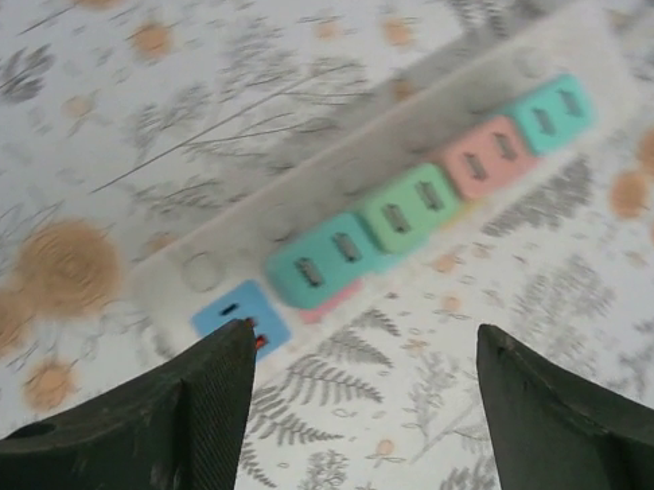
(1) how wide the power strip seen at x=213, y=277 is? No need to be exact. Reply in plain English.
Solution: Probably around 75 millimeters.
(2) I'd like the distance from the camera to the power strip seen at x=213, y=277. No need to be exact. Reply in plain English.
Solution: The camera is 240 millimeters from the power strip seen at x=213, y=277.
